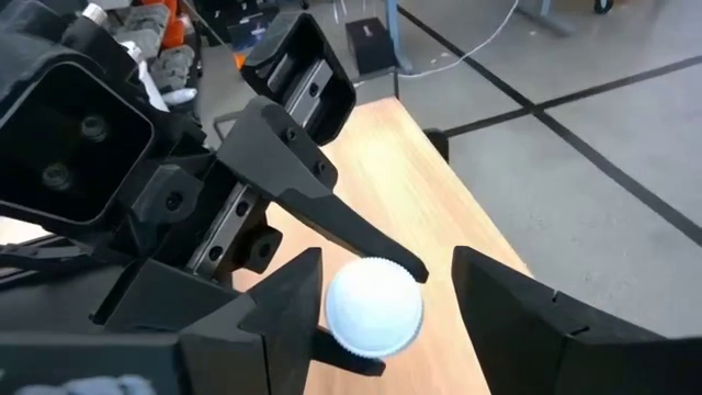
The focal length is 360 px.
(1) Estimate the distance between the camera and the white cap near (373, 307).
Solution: 9.6 cm
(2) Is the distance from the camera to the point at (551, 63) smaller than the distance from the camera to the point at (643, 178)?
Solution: No
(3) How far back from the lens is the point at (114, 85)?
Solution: 11.4 cm
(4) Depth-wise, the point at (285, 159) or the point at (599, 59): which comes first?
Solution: The point at (285, 159)
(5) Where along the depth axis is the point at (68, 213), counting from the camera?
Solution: 11.3 cm
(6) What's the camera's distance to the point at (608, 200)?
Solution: 147.2 cm
